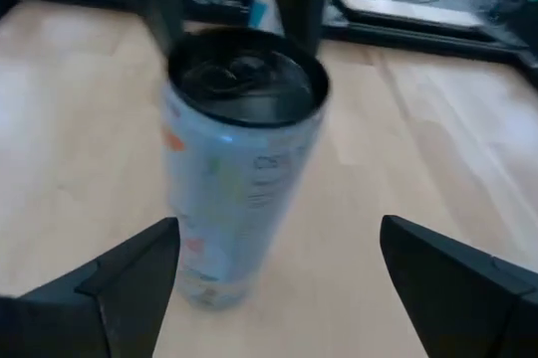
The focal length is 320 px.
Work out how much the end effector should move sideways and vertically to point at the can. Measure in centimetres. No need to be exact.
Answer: 1 cm to the left, 2 cm up
